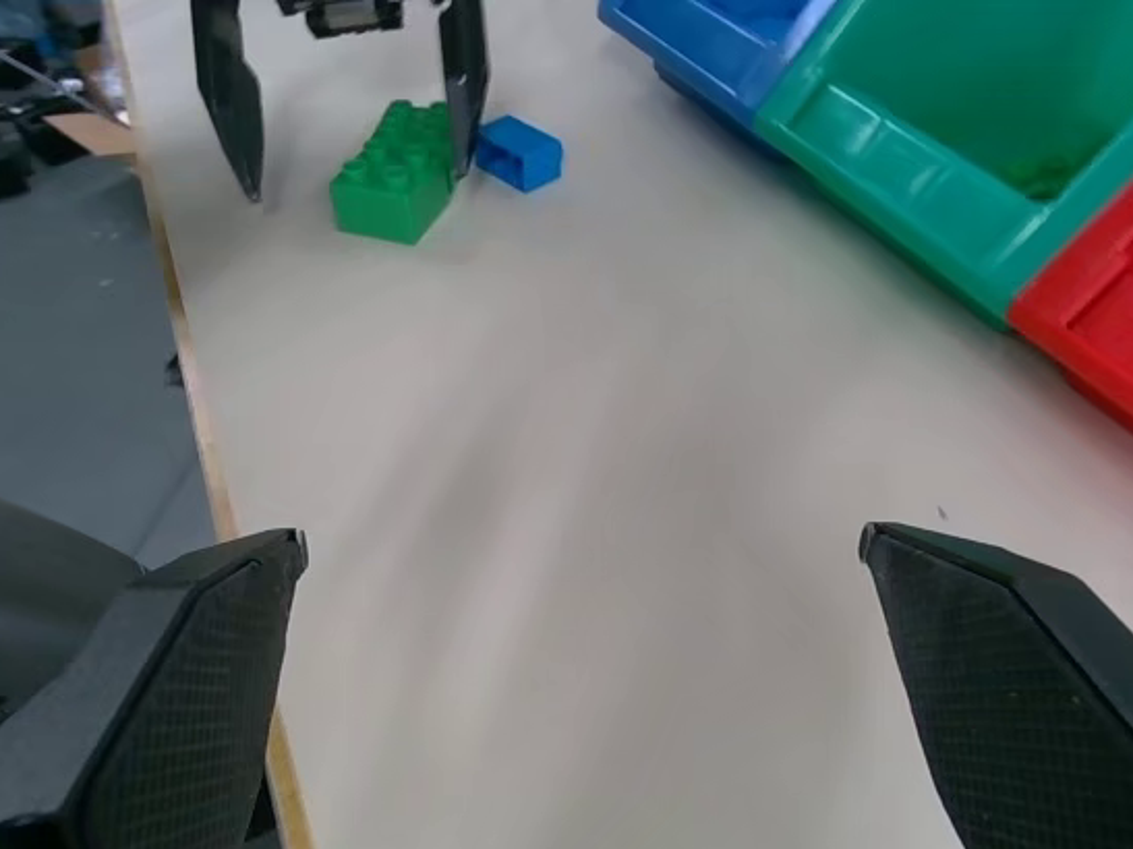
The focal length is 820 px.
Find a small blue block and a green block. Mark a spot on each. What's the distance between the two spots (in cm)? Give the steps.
Small blue block: pixel (516, 154), depth ≈ 29.8 cm
Green block: pixel (388, 195), depth ≈ 27.2 cm
Difference in the image plane ≈ 4.8 cm
Depth difference = 29.8 − 27.2 = 2.6 cm
Total distance = √(difference in the image plane² + depth difference²) = √(4.8² + 2.6²) = 5.5 cm
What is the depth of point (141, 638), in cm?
6.6
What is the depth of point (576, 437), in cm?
22.1
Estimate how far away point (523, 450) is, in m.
0.218
